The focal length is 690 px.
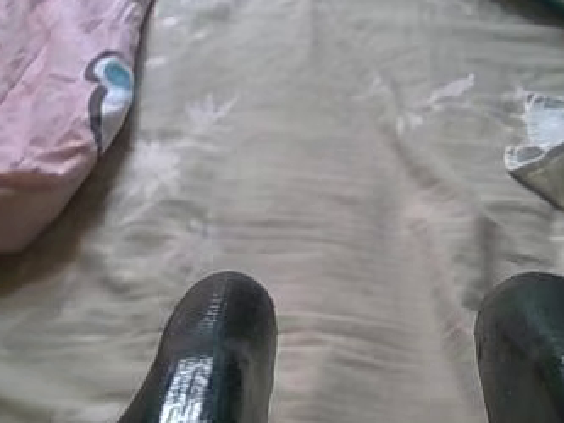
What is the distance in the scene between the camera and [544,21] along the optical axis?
0.726 meters

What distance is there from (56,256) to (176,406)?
1.415 ft

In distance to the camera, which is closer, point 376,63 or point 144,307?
point 144,307

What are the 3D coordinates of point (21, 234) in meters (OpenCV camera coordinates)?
(-0.175, 0.016, 0.467)

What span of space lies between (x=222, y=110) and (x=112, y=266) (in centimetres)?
19.4

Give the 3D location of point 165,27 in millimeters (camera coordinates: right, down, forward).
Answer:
(-114, -179, 696)

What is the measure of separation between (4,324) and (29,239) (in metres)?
0.067

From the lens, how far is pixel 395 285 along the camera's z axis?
46.2 cm

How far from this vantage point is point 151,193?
51.9 centimetres

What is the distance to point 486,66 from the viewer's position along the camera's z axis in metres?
0.669

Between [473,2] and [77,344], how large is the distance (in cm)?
56.3

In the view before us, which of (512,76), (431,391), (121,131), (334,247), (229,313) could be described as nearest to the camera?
(229,313)

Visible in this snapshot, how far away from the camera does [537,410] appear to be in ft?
0.240

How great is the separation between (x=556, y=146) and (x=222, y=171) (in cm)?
26.7

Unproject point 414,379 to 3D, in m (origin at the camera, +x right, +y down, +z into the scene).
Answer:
(0.081, 0.104, 0.405)

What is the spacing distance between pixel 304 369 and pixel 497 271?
0.544ft

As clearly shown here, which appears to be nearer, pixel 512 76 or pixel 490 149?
pixel 490 149

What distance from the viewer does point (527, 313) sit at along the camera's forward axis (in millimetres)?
84

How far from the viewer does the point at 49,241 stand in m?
0.481

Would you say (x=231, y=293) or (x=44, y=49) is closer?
(x=231, y=293)

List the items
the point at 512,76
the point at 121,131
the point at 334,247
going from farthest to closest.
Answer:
the point at 512,76
the point at 121,131
the point at 334,247

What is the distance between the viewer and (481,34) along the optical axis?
708mm

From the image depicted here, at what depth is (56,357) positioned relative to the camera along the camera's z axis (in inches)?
16.22
